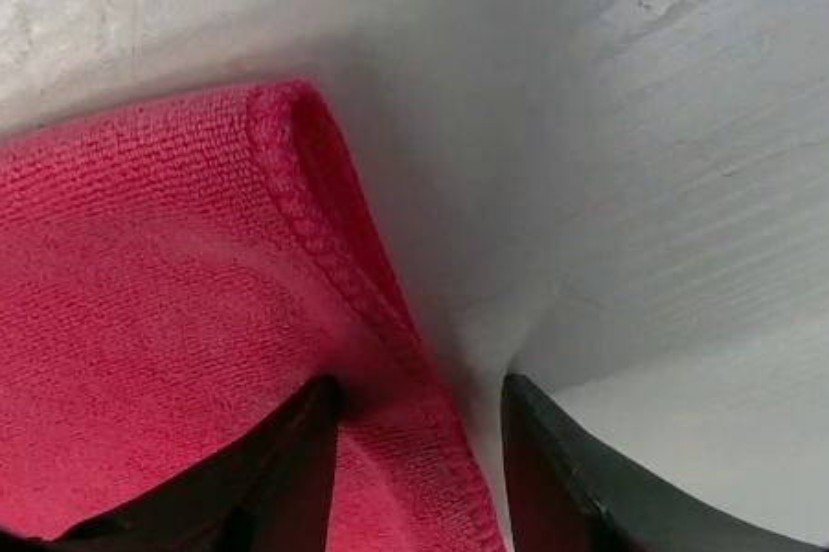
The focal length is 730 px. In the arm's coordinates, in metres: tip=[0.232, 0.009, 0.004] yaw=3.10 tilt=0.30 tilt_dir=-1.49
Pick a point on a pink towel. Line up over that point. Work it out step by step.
Pink towel: at (67, 311)
Spot straight below the gripper: (416, 393)
Gap right in the picture: about -0.065 m
Gap up in the picture: about 0.022 m
Picture right, in the arm's axes = (cos(yaw), sin(yaw)) = (cos(3.10), sin(3.10)) = (-0.999, 0.042)
Picture up, in the arm's axes = (-sin(yaw), cos(yaw)) = (-0.042, -0.999)
Move = gap right * picture right + gap up * picture up = -0.065 * (-0.999, 0.042) + 0.022 * (-0.042, -0.999) = (0.064, -0.025) m
New position = tip + move = (0.232, 0.009) + (0.064, -0.025) = (0.296, -0.016) m
Length of the move = sqrt(0.064^2 + (-0.025)^2) = 0.069 m
Lined up to begin with (within 0.02 m)? 0.069 >= 0.02, so no
